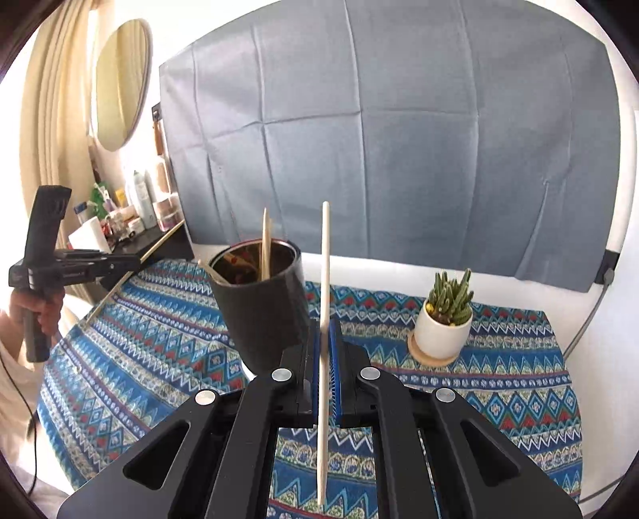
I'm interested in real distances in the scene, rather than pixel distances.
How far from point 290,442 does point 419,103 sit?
52.9 cm

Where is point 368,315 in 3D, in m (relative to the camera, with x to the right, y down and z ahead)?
(0.083, 0.083, 0.401)

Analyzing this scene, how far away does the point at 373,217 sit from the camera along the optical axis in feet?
1.557

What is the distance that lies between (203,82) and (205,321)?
56.7 centimetres

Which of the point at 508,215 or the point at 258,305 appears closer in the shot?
the point at 258,305

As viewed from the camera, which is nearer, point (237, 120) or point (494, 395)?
point (494, 395)

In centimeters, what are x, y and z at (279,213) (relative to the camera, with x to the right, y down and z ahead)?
(-9.1, -12.1, 55.6)

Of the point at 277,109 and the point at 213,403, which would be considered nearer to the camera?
the point at 213,403

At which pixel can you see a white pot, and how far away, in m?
(443,327), 0.262 m

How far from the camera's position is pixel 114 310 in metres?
0.452

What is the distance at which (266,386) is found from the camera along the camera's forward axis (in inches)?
2.83

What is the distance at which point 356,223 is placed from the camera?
0.496 meters

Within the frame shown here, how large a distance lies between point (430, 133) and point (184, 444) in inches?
18.38

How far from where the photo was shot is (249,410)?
0.060m

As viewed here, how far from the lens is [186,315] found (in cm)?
43.2

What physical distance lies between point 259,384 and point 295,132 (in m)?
0.477

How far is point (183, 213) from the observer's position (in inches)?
27.61

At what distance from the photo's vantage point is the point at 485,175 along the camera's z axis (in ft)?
1.115

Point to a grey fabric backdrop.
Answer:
(399, 140)
